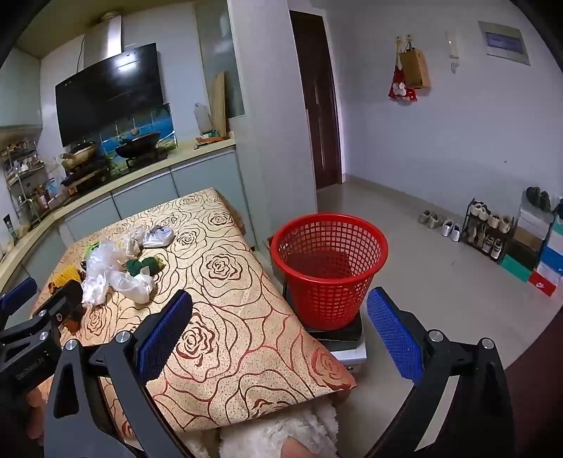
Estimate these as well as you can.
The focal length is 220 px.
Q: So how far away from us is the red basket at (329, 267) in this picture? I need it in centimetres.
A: Depth: 49.1 cm.
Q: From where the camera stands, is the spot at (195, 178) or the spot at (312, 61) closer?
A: The spot at (195, 178) is nearer the lens.
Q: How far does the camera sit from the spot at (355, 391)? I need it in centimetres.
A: Roughly 61.4 cm.
